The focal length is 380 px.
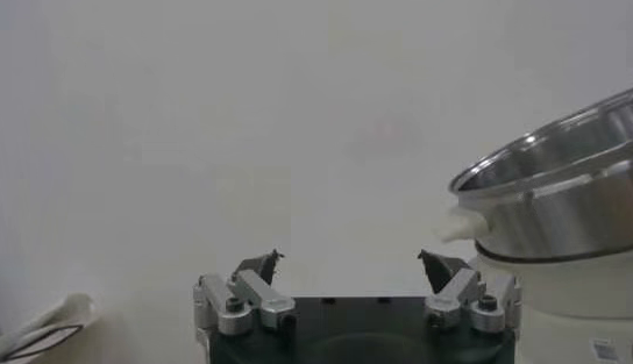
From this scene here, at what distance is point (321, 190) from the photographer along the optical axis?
2.270 ft

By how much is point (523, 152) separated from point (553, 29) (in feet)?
1.039

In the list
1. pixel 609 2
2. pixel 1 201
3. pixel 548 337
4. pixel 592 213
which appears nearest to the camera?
pixel 592 213

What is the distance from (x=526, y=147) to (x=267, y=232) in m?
0.443

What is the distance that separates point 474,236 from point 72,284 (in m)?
0.714

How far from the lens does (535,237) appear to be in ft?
1.021

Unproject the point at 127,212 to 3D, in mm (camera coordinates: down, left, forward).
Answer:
(54, 343, 706)

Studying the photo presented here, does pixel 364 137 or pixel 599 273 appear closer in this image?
pixel 599 273

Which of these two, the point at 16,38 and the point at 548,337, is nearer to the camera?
the point at 548,337

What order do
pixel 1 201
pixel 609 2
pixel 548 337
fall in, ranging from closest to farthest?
pixel 548 337, pixel 609 2, pixel 1 201

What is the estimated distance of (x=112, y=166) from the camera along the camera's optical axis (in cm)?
70.0

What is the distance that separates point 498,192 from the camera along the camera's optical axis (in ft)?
1.060

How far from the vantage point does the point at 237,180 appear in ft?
2.276

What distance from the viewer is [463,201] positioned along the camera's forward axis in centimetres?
37.0

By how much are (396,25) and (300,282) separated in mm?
492

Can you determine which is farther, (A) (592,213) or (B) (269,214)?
(B) (269,214)

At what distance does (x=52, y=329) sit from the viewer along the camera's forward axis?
658 mm

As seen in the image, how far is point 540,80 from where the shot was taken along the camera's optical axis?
66.1 centimetres

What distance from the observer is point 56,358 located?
707 mm

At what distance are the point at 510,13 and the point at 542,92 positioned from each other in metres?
0.152

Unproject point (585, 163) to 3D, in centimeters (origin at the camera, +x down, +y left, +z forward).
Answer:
(-1.4, -19.6, 26.9)

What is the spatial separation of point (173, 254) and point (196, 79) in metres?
0.317

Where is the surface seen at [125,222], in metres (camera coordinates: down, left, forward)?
(0.074, 0.348, 0.708)
